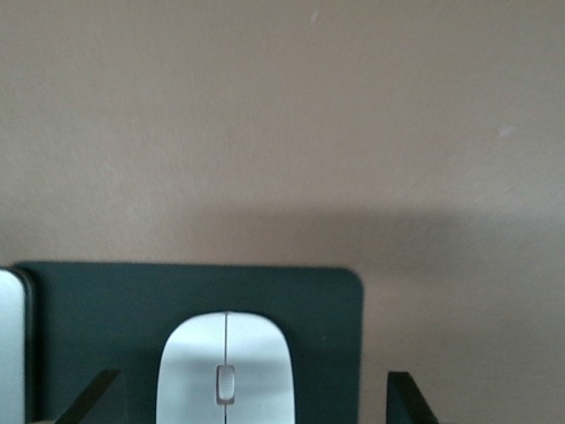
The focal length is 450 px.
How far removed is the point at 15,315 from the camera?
7.10 inches

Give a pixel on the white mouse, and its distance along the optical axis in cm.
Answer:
(225, 408), 18.8 cm

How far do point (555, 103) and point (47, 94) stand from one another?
0.232 m

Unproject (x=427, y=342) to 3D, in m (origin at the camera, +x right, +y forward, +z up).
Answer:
(0.068, 0.206, -0.062)

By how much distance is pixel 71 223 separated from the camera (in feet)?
0.640

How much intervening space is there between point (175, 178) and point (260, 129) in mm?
44

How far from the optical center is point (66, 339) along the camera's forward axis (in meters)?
0.193

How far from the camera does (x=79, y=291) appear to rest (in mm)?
194

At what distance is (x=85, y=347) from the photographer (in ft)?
0.637

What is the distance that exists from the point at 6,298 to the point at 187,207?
82 millimetres

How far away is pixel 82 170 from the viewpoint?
0.642ft

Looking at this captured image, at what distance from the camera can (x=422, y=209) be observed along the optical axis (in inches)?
8.13

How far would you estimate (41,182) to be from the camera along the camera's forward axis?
7.65 inches

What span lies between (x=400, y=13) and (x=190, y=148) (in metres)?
0.114

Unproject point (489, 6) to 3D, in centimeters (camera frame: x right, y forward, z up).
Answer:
(9.7, 20.9, 9.6)

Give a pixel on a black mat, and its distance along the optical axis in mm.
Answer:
(303, 315), 201 mm
